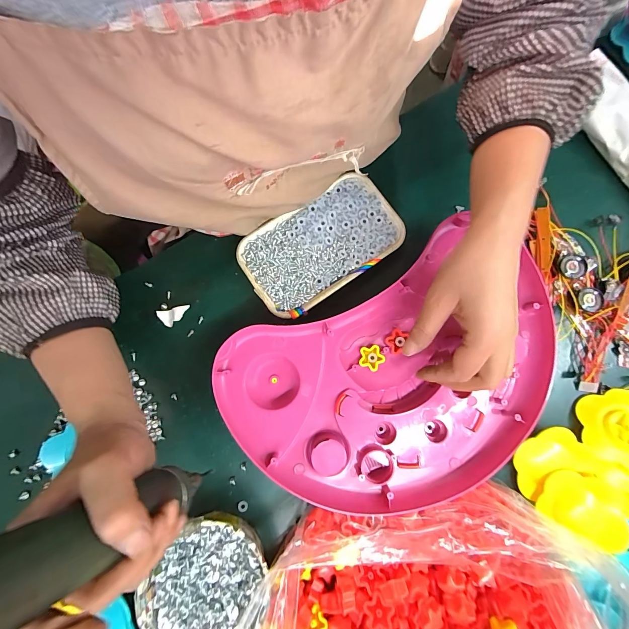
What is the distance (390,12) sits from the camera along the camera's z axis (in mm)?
150

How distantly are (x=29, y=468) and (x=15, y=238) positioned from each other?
0.241 meters

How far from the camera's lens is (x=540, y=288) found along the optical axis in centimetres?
30.7

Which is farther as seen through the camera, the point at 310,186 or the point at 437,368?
the point at 310,186

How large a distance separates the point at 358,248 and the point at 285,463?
0.774ft

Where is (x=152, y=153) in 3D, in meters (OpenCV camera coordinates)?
(-0.093, -0.092, 0.173)

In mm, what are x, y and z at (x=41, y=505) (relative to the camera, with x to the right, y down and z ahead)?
(-155, 109, 172)

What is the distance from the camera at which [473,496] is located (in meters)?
0.294

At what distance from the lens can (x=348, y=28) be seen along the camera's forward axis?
145 millimetres

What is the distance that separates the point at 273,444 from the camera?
296 mm

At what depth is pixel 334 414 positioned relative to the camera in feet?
0.983

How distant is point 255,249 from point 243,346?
0.109 metres

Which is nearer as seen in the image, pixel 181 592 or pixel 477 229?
pixel 477 229

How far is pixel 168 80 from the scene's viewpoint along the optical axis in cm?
14.5

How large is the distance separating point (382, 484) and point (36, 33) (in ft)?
1.222

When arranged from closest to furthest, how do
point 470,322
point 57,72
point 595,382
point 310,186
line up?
point 57,72 → point 470,322 → point 310,186 → point 595,382

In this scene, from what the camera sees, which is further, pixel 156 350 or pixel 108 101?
pixel 156 350

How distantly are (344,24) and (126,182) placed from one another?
16.1 centimetres

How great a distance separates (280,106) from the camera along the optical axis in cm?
16.3

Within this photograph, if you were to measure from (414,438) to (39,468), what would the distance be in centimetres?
39.2

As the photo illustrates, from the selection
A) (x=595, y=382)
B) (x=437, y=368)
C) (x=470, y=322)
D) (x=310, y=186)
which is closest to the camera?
(x=470, y=322)

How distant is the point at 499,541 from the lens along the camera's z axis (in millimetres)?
275

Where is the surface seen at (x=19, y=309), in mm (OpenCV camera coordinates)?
(-230, -4, 236)
